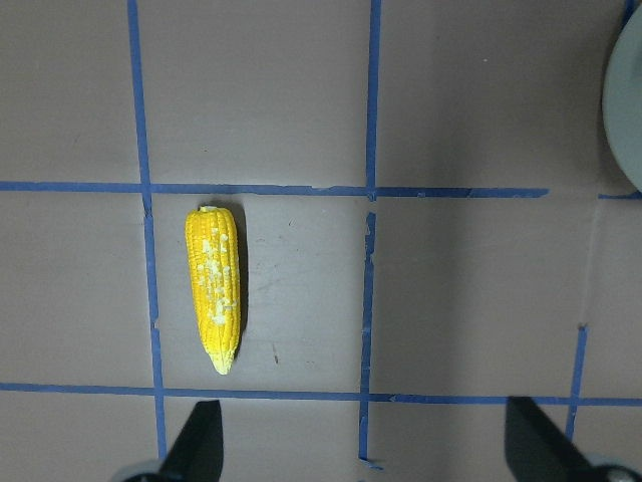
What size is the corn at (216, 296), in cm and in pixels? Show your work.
Physical size ≈ 18.2 cm
Edges: (208, 206), (223, 374)
Apparent size = √((223 − 208)² + (374 − 206)²) = 169 px
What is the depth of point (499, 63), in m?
0.46
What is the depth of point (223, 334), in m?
0.48
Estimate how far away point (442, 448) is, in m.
0.55
